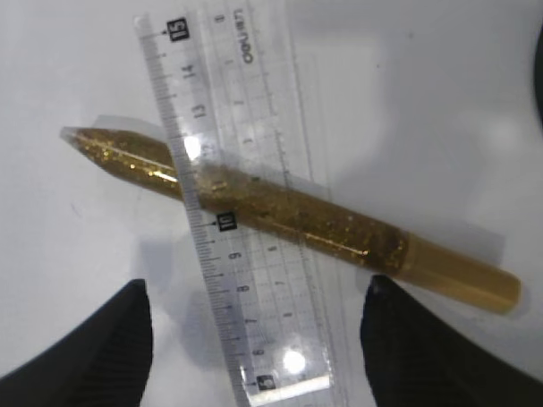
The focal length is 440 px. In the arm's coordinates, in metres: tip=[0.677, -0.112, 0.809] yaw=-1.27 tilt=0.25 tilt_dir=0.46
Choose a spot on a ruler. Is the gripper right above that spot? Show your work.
Ruler: pixel (219, 62)
Where the gripper would land: (254, 282)
Gap right in the image: about -0.009 m
Gap up in the image: about 0.060 m
Image right, in the arm's axes = (cos(yaw), sin(yaw)) = (cos(-1.27), sin(-1.27)) = (0.296, -0.955)
Image up, in the arm's axes = (-sin(yaw), cos(yaw)) = (0.955, 0.296)
Move = gap right * image right + gap up * image up = -0.009 * (0.296, -0.955) + 0.060 * (0.955, 0.296) = (0.055, 0.026) m
New position = tip + move = (0.677, -0.112) + (0.055, 0.026) = (0.732, -0.086) m
Length of the move = sqrt(0.055^2 + 0.026^2) = 0.061 m
Lined up (within 0.02 m)? 0.061 >= 0.02, so no
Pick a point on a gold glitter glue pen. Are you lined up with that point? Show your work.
Gold glitter glue pen: pixel (136, 158)
Where the gripper would land: (254, 282)
Gap right in the image: about -0.032 m
Gap up in the image: about 0.035 m
Image right, in the arm's axes = (cos(yaw), sin(yaw)) = (cos(-1.27), sin(-1.27)) = (0.296, -0.955)
Image up, in the arm's axes = (-sin(yaw), cos(yaw)) = (0.955, 0.296)
Move = gap right * image right + gap up * image up = -0.032 * (0.296, -0.955) + 0.035 * (0.955, 0.296) = (0.024, 0.041) m
New position = tip + move = (0.677, -0.112) + (0.024, 0.041) = (0.701, -0.071) m
Length of the move = sqrt(0.024^2 + 0.041^2) = 0.048 m
Lined up (within 0.02 m)? 0.048 >= 0.02, so no
